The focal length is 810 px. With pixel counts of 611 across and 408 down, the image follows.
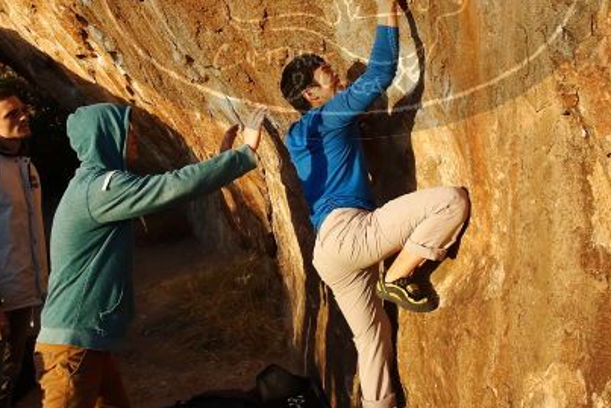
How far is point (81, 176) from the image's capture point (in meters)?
2.89

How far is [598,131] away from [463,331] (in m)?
1.05

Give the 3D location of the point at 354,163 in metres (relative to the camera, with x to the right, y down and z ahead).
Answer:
(0.19, -0.16, 3.21)

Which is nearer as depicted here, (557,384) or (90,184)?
(557,384)

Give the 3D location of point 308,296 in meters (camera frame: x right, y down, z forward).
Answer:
(0.02, 0.51, 4.53)

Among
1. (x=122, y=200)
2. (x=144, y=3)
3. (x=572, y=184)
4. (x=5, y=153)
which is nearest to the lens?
(x=572, y=184)

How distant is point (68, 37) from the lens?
18.9ft

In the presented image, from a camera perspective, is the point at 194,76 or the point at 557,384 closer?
the point at 557,384

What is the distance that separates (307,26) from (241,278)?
2.86 meters

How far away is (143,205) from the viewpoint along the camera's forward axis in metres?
2.76

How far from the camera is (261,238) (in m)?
5.90

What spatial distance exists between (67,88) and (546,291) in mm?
5596

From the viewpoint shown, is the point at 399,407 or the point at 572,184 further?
the point at 399,407

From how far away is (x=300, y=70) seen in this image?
357 cm

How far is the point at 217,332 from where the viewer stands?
5565mm

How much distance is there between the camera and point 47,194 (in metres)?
8.58

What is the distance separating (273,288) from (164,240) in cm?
259

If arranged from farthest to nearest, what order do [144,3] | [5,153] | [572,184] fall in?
[144,3], [5,153], [572,184]

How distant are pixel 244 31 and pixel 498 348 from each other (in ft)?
6.16

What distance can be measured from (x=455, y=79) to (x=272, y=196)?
2.18 m

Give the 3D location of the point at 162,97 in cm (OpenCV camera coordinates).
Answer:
(-91, -68, 516)

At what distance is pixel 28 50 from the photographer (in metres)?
7.00

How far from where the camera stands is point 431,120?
299cm
